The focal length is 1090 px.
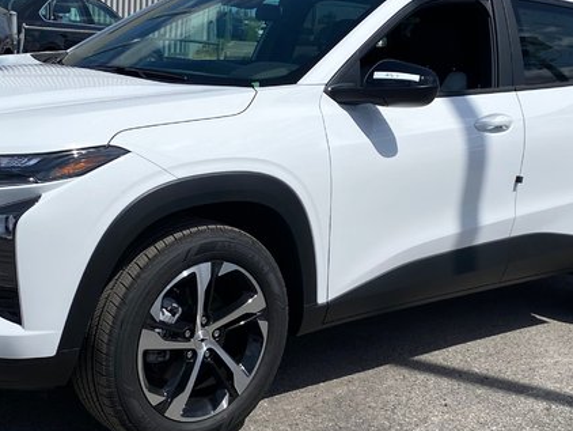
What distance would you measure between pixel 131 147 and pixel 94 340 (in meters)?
0.61

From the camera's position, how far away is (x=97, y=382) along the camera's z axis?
11.4ft

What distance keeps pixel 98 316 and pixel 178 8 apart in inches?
79.1

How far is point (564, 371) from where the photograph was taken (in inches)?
191

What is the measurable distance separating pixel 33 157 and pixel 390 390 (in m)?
1.92

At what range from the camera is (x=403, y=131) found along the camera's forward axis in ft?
13.7

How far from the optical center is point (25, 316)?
10.8 ft

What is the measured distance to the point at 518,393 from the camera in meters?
4.54

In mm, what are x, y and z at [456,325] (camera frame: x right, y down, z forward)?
(859, 553, 5488)

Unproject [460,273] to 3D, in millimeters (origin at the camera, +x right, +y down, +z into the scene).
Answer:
(732, 244, 4567)

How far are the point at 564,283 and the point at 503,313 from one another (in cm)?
96

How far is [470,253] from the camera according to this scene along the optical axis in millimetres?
4568

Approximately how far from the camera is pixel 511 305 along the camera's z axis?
5.97 meters

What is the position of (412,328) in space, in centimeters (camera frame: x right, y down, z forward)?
(62, 55, 538)

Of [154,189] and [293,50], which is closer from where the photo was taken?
[154,189]

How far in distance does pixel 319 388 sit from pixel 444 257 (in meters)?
0.74

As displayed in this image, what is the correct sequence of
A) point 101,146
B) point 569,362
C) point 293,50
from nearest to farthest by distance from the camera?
point 101,146
point 293,50
point 569,362

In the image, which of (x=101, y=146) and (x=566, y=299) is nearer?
(x=101, y=146)

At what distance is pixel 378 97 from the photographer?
13.0ft

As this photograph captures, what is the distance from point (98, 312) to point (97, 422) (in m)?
0.66

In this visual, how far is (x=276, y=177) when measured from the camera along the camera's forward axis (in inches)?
148

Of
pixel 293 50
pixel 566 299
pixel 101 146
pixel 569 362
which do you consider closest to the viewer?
pixel 101 146
